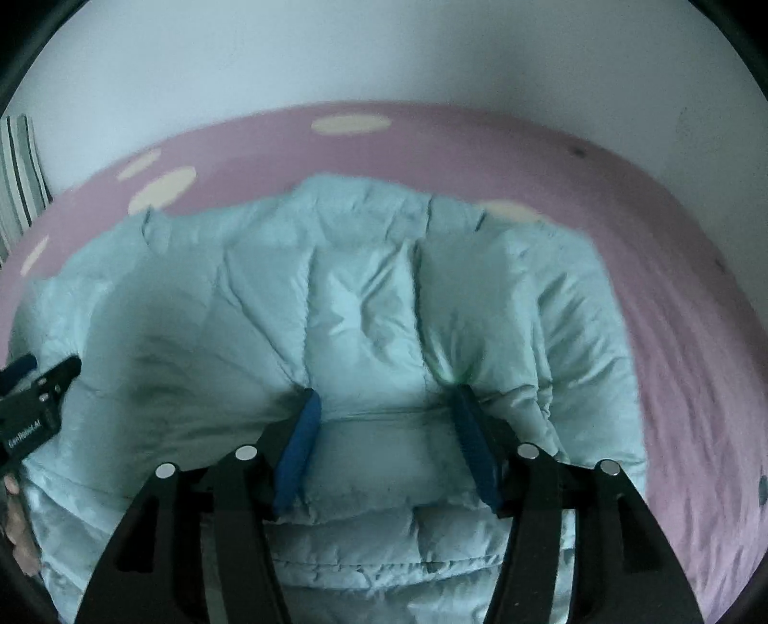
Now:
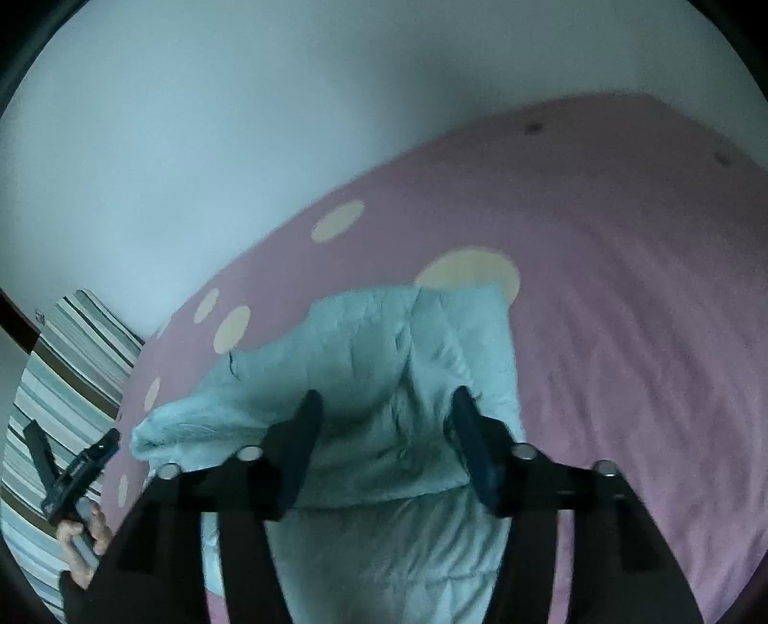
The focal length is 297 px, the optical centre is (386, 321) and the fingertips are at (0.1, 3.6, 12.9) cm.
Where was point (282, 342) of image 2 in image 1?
[237, 210]
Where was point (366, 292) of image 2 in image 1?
[399, 187]
